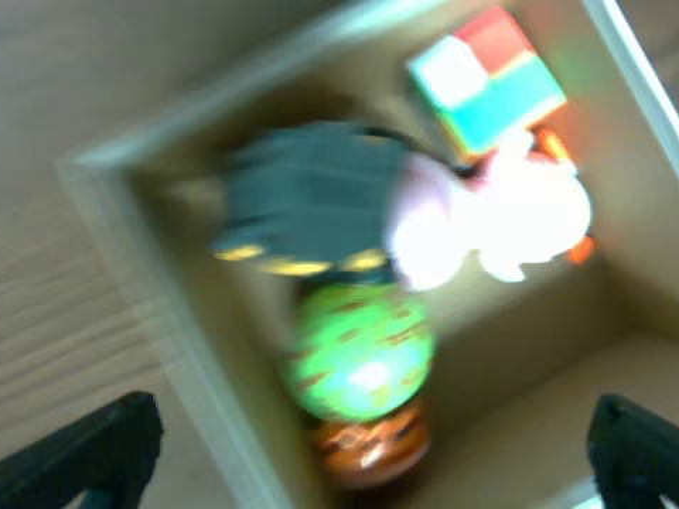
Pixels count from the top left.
1. If I'm looking through this camera, how far away is point (522, 160)? Tell me briefly.
The depth at point (522, 160) is 203 millimetres.
2. Find the depth of point (487, 157). Answer in a sentence.
The estimated depth of point (487, 157) from the camera is 207 millimetres.
3. How far does point (436, 92) lie from the point of view of this shot? Tell me briefly.
The depth at point (436, 92) is 195 millimetres.
